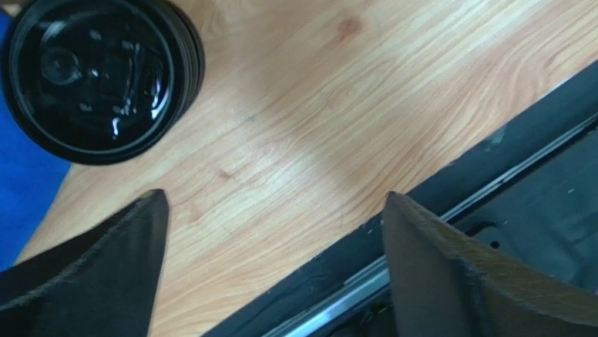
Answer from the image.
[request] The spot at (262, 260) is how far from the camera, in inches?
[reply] roughly 15 in
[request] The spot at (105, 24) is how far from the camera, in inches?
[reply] roughly 10 in
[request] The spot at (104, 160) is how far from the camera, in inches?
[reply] roughly 10 in
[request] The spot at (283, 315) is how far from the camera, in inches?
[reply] roughly 15 in
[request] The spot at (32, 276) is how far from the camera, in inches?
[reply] roughly 3 in
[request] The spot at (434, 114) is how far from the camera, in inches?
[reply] roughly 13 in
